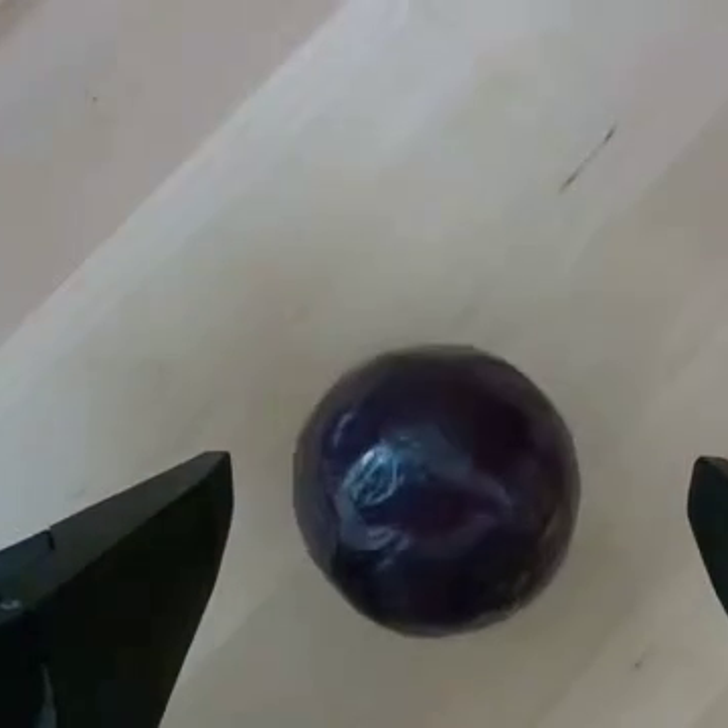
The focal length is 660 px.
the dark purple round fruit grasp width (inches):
2.5
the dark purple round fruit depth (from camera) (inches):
5.2
